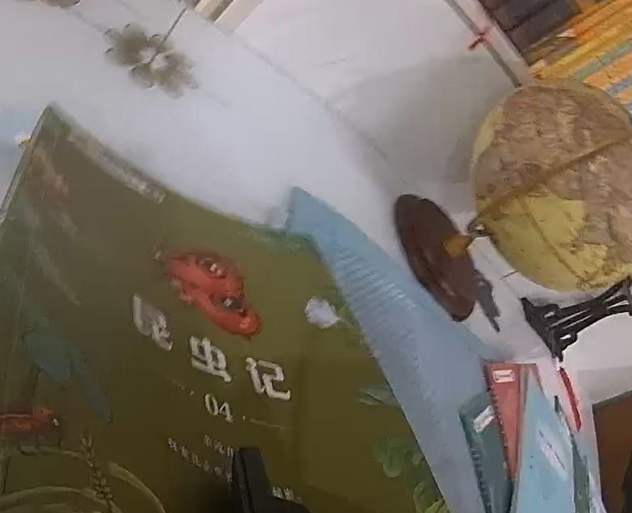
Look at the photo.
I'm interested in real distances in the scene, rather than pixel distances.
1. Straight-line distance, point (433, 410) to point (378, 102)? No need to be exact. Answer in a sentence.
The segment joining point (433, 410) and point (378, 102) has a length of 295 mm.
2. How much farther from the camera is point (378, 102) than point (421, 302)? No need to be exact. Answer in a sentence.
From the viewpoint, point (378, 102) is farther than point (421, 302) by approximately 66 mm.
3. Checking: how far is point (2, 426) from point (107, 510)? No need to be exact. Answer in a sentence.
The distance from point (2, 426) to point (107, 510) is 25 mm.
